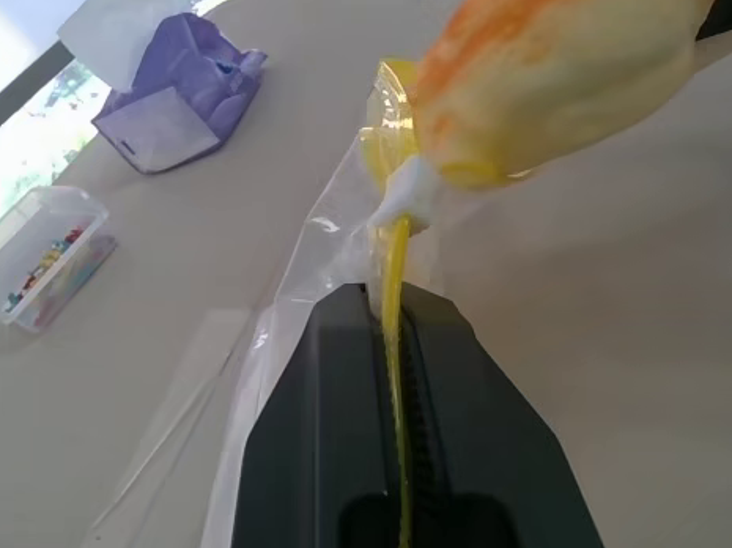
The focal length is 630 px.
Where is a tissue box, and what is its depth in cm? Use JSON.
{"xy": [195, 84], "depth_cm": 44.0}
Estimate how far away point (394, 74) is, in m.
0.14
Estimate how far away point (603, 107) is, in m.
0.10
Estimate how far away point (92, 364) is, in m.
0.35
